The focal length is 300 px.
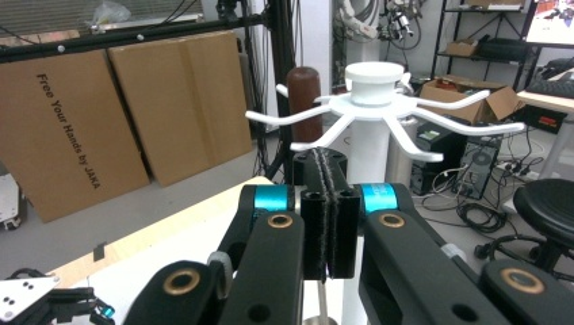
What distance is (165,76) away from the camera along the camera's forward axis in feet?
5.788

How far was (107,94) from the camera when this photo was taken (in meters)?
1.710

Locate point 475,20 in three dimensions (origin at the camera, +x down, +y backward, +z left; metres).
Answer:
(-1.313, -2.723, -1.757)

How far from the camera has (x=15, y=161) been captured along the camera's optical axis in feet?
5.126

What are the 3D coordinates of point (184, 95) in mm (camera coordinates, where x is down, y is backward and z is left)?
(-424, -1879, 656)

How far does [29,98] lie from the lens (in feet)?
4.920

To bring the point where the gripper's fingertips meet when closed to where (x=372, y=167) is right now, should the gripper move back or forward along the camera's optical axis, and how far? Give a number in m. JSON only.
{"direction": "forward", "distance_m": 0.032}

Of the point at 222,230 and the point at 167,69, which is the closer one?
the point at 222,230

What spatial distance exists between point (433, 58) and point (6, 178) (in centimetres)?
380.2

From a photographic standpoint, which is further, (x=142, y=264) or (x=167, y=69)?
(x=167, y=69)

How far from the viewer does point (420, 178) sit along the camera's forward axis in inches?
66.04

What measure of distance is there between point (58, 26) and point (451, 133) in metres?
2.654

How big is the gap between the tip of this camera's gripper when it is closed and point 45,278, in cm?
42.9

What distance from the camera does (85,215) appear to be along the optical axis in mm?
1796

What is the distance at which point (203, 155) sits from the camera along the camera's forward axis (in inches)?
83.40

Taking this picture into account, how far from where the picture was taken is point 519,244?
4.381ft

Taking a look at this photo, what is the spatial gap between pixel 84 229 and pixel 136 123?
0.679m

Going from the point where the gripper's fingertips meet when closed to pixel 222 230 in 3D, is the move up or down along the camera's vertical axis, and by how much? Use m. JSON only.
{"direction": "down", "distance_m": 0.150}

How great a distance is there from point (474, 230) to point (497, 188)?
41.9cm

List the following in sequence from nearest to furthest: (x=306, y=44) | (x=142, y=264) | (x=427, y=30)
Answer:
(x=142, y=264)
(x=306, y=44)
(x=427, y=30)

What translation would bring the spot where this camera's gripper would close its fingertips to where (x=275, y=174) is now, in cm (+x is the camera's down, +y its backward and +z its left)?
(6.3, -155.1, 7.6)

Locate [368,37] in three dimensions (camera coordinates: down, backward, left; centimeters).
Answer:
(-117.3, -276.4, -76.7)

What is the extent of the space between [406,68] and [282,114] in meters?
2.287

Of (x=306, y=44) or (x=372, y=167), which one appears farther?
(x=306, y=44)

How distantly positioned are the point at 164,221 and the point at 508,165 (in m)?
2.007

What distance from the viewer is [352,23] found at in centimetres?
269.4

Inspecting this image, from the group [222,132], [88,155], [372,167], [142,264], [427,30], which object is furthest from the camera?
[427,30]
